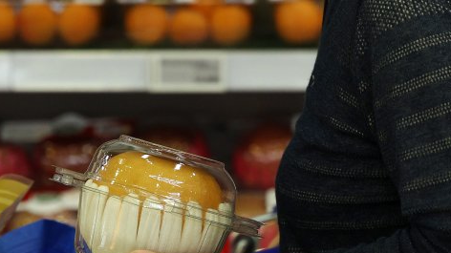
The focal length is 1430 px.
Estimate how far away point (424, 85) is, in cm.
101.3
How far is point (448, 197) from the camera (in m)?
1.007
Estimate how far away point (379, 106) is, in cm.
103.7
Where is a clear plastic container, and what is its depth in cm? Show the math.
Position in the image: (151, 204)
Opposite edges: (53, 178), (260, 223)
Size in the image = sqrt((260 - 53)^2 + (223 - 178)^2) = 212 px
Physical size: about 16.7 cm
Depth = focal length * physical size / size in the image = 1430 * 16.7 / 212 = 112.6 cm
